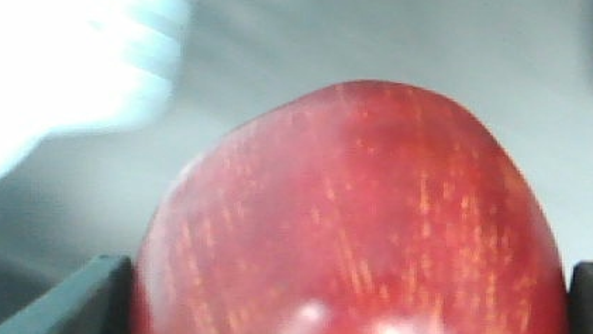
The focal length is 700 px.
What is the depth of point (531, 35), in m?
0.306
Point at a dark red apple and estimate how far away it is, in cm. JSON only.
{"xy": [348, 316], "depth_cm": 9.0}
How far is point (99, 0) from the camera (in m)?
0.259
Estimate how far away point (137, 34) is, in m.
0.268
